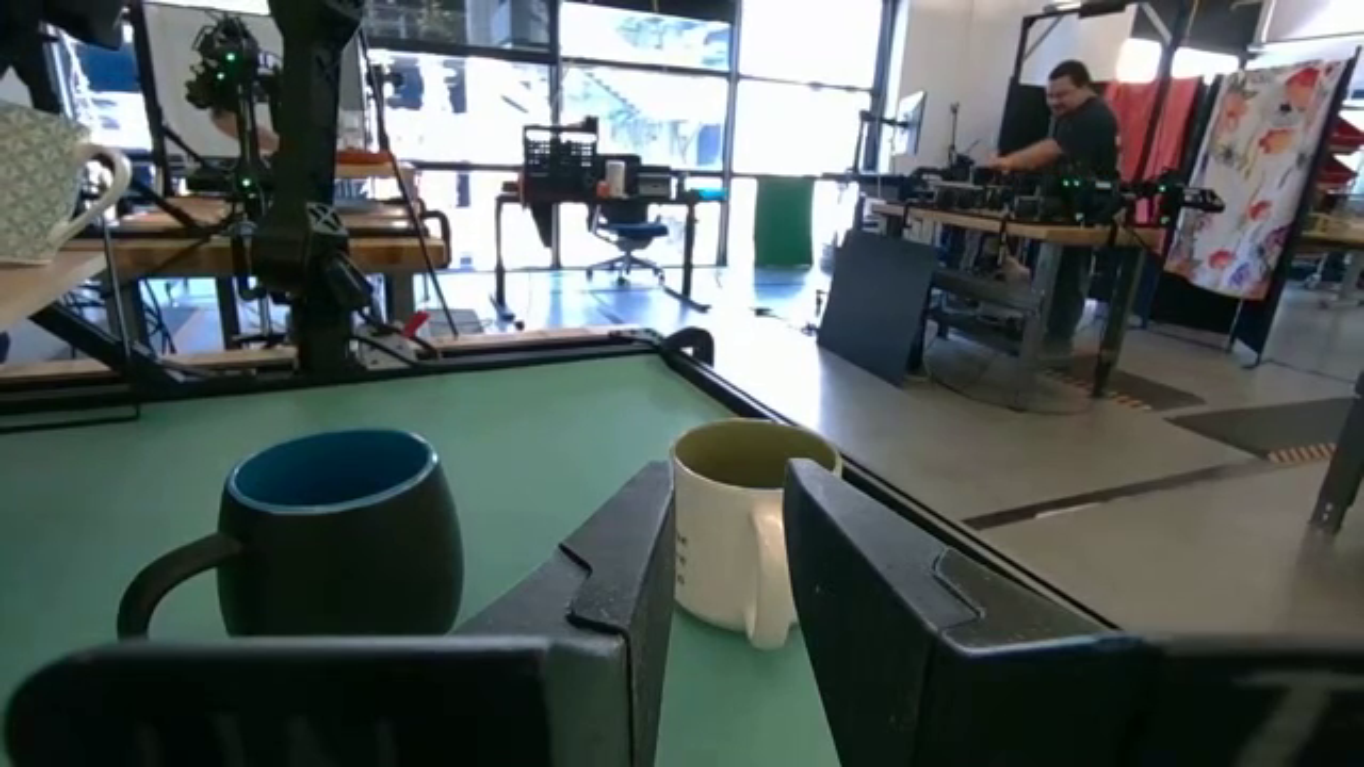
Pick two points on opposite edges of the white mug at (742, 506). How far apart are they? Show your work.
Real span ≈ 12.0 cm
Opposite edges: (707, 621), (768, 423)
Span in the image = sqrt((768 - 707)^2 + (621 - 423)^2) = 207 px
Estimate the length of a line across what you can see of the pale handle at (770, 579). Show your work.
Real span ≈ 7.0 cm
Opposite edges: (770, 514), (770, 648)
Span in the image = 648 - 514 = 134 px
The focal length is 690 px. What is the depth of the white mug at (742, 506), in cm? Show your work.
Distance from the camera = focal length * real span / span in the image = 690 * 12.0 / 207 = 40.0 cm
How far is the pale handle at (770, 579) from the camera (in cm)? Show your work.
Distance from the camera = focal length * real span / span in the image = 690 * 7.0 / 134 = 36.0 cm
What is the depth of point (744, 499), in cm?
34.5
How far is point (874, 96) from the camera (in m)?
4.922
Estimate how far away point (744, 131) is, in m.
4.665
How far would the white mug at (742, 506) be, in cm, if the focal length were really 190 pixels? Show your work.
Distance from the camera = focal length * real span / span in the image = 190 * 12.0 / 207 = 11.0 cm
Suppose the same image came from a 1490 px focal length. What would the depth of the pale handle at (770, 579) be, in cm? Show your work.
Distance from the camera = focal length * real span / span in the image = 1490 * 7.0 / 134 = 77.8 cm
